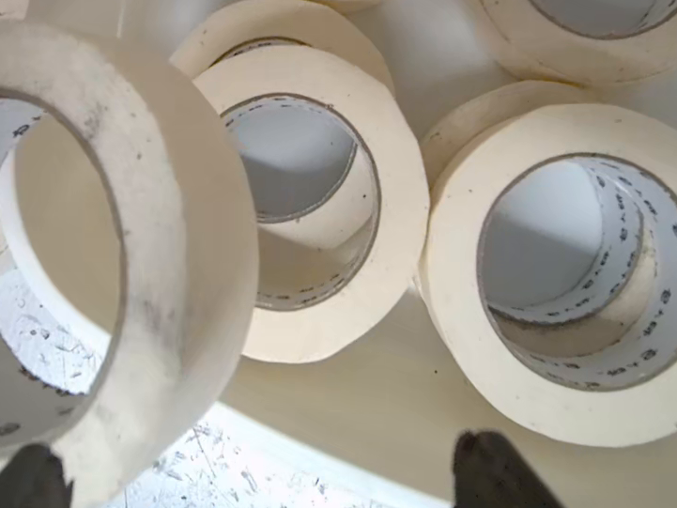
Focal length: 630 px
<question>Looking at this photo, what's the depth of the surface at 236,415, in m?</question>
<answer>0.248 m</answer>
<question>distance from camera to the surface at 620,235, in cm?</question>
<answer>30.7 cm</answer>
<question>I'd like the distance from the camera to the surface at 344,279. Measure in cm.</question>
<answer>25.7 cm</answer>
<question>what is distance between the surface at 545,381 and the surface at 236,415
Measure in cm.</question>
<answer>11.5 cm</answer>
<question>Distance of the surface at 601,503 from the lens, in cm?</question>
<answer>26.6 cm</answer>
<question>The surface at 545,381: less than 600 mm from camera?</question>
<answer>yes</answer>
